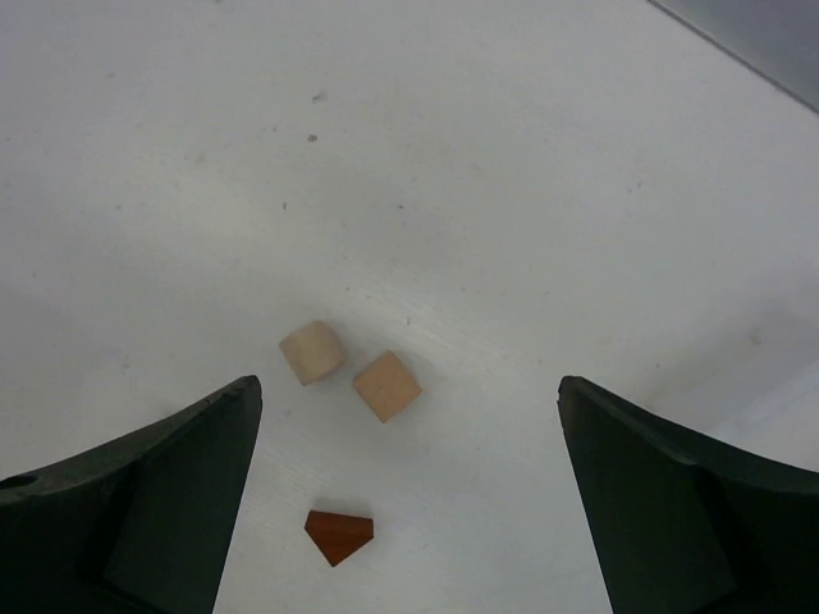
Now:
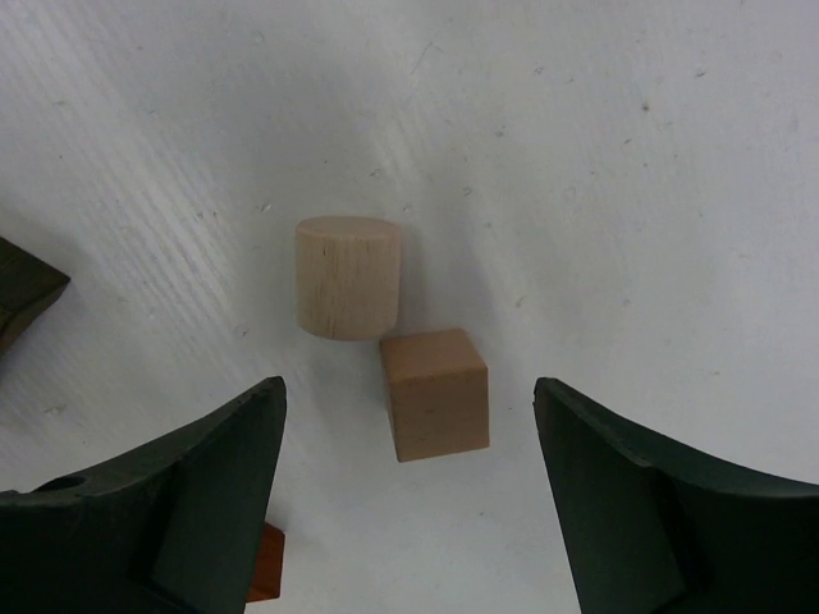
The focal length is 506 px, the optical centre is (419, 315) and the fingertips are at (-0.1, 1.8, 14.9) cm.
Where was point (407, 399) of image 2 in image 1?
[366, 386]
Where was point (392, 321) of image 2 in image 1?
[339, 359]
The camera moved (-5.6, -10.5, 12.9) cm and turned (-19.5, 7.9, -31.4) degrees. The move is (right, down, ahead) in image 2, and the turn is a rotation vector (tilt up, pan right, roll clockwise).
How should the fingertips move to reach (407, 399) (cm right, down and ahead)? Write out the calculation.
Same point in image 1: (366, 386)
Lens distortion: small
With the camera's turn undone = (366, 386) rotated by (19.5, -7.9, 31.4) degrees = (312, 160)
Parallax in y = 160 - 399 = -239 px
Pixels from centre = 160 - 315 = -155 px
Depth = (focal length * move down - pixels from centre * move ahead) / parallax = (506 * (-10.5) - (-155) * 12.9) / (-239) = (-5313 - (-1999.5)) / (-239) = -3313.5 / (-239) = 13.9 cm
Right of the camera = (x - centre x) * depth / focal length = (407 - 419) * 13.9 / 506 = -0.3 cm
Down from the camera = (y - centre y) * depth / focal length = (399 - 315) * 13.9 / 506 = 2.3 cm
From the fingertips = (right, down, depth) - fingertips = (-0.3, 2.3, 13.9) - (-0.1, 1.8, 14.9) = (-0.2, 0.5, -1.0) cm
Between the fingers? yes
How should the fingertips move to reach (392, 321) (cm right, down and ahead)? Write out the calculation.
Same point in image 1: (339, 359)
Lens distortion: small
With the camera's turn undone = (339, 359) rotated by (19.5, -7.9, 31.4) degrees = (300, 118)
Parallax in y = 118 - 321 = -203 px
Pixels from centre = 118 - 315 = -197 px
Depth = (focal length * move down - pixels from centre * move ahead) / parallax = (506 * (-10.5) - (-197) * 12.9) / (-203) = (-5313 - (-2541.3)) / (-203) = -2771.7 / (-203) = 13.7 cm
Right of the camera = (x - centre x) * depth / focal length = (392 - 419) * 13.7 / 506 = -0.7 cm
Down from the camera = (y - centre y) * depth / focal length = (321 - 315) * 13.7 / 506 = 0.2 cm
From the fingertips = (right, down, depth) - fingertips = (-0.7, 0.2, 13.7) - (-0.1, 1.8, 14.9) = (-0.6, -1.6, -1.2) cm
Between the fingers? no
